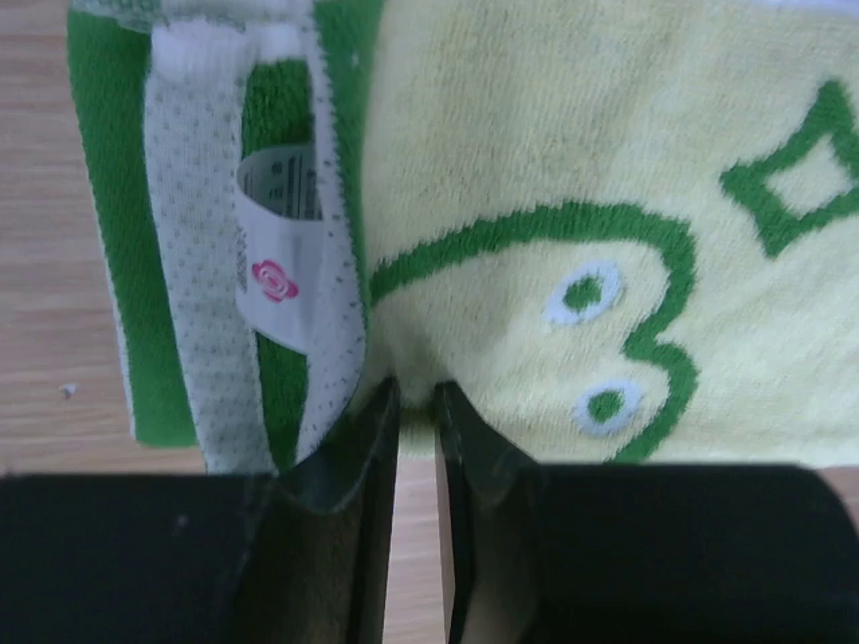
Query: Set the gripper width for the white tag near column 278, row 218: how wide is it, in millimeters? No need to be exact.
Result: 17 millimetres
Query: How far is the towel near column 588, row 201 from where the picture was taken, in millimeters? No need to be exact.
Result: 123 millimetres
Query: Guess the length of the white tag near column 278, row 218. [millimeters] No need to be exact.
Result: 42 millimetres
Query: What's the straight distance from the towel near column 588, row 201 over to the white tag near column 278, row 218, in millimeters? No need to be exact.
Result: 70 millimetres
